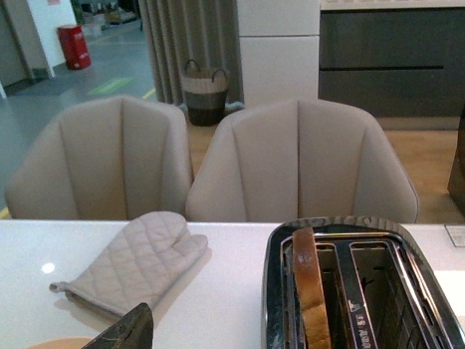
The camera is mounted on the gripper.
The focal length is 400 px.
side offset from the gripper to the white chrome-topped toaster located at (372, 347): Right by 5.7 centimetres.
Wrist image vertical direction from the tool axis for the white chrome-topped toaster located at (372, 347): Down.
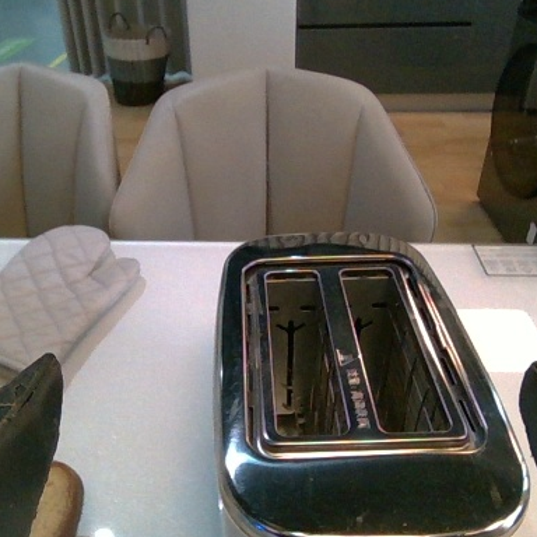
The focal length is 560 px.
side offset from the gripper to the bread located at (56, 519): Left by 13.6 centimetres.
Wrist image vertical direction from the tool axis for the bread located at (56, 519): Down.
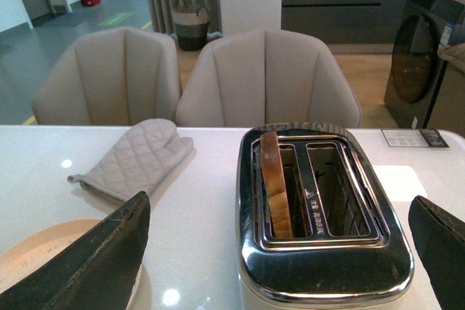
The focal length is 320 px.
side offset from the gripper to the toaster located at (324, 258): Right by 5.1 centimetres.
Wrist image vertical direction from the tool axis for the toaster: Down.
